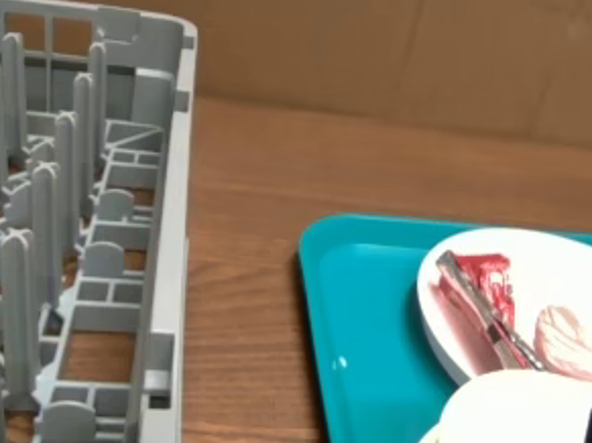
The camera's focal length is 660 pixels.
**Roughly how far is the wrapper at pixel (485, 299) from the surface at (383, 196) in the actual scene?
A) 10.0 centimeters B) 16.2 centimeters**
B)

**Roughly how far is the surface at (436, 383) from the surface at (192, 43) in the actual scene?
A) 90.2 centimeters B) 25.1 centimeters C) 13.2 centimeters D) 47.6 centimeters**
B)

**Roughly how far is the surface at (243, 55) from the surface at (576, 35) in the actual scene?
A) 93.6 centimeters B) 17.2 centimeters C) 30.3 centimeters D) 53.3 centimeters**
C)

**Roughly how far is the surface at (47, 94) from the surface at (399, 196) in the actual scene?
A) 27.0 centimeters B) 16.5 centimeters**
A)

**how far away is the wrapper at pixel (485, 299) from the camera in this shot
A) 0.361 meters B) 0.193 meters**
A)

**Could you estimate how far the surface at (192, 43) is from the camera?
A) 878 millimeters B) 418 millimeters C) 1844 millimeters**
B)

